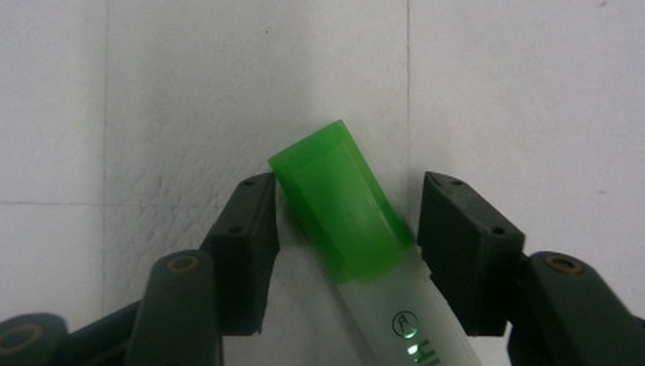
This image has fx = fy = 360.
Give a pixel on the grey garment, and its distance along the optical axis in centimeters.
not in view

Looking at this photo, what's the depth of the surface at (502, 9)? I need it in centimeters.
11 centimetres

